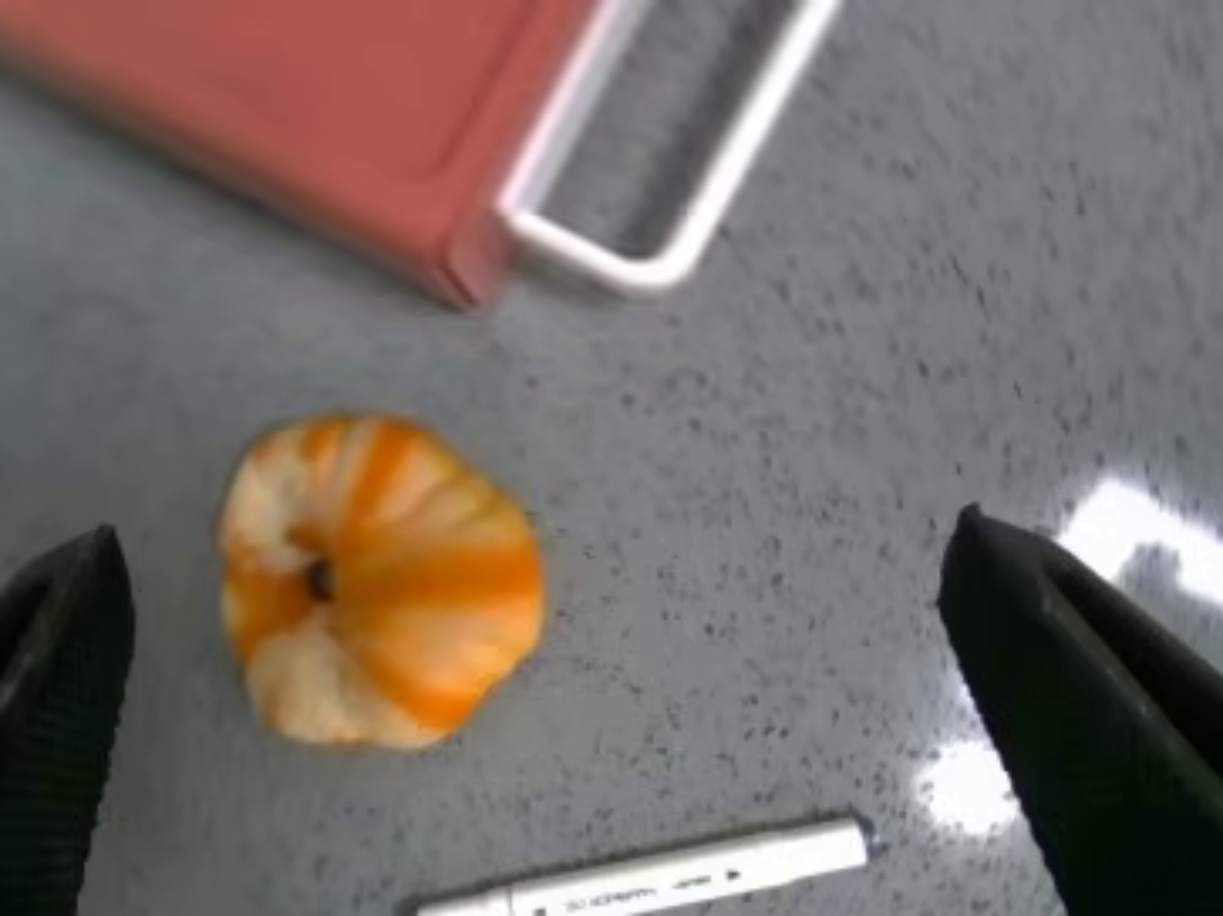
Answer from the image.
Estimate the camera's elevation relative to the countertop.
It's 35.6 centimeters up.
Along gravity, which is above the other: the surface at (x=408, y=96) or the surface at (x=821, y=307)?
The surface at (x=408, y=96) is higher.
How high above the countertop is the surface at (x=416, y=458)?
Its height is 3.6 centimeters.
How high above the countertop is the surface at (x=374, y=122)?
It's 7.5 centimeters up.
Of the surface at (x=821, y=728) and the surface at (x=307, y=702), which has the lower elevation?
It's the surface at (x=821, y=728).
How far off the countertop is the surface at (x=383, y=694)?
Its height is 4.0 centimeters.
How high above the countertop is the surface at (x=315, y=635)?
It's 2.5 centimeters up.
